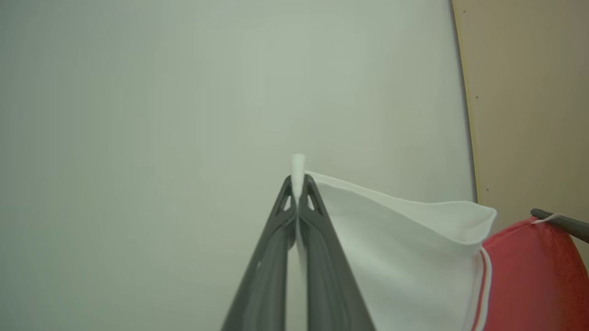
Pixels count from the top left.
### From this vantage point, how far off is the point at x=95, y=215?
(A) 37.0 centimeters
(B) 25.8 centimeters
(A)

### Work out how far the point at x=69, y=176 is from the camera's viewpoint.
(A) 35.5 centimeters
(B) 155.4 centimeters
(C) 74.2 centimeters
(A)

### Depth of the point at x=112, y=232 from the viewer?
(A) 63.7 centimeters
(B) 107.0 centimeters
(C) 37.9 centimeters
(C)

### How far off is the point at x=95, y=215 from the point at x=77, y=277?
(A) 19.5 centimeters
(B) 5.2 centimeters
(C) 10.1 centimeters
(C)

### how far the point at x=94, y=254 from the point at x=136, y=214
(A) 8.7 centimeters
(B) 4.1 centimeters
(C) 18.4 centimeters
(A)

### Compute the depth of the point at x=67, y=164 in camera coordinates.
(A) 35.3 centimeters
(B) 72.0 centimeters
(A)

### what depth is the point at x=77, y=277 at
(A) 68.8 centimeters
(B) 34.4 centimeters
(B)

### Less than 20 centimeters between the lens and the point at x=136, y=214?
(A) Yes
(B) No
(B)

